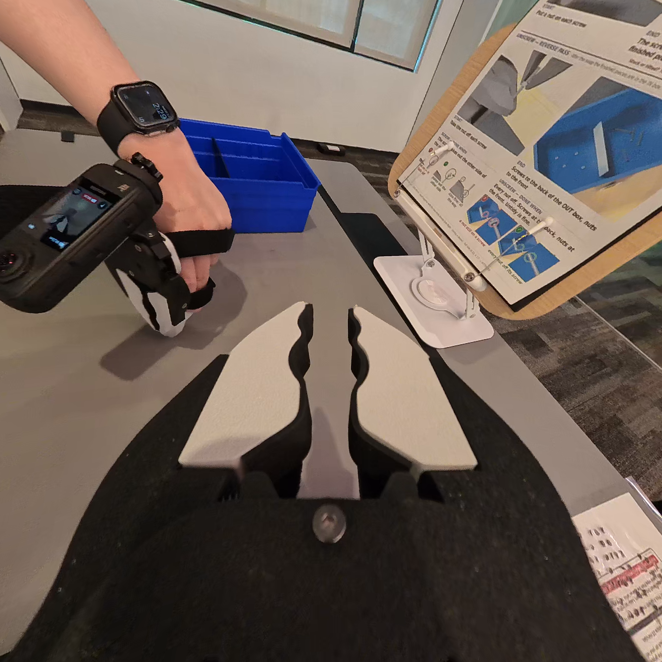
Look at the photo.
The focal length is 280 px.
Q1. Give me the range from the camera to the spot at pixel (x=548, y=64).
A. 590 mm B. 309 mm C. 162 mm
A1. B

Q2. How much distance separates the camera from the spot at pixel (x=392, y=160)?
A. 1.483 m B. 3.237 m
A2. B

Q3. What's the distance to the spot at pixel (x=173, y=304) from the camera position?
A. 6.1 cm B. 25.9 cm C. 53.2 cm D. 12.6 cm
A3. B

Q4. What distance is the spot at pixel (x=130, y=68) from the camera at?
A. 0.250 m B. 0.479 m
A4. A

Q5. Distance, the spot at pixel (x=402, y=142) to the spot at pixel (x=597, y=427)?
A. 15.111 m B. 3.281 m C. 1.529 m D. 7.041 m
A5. B

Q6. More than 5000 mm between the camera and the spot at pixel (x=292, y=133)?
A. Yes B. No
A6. B

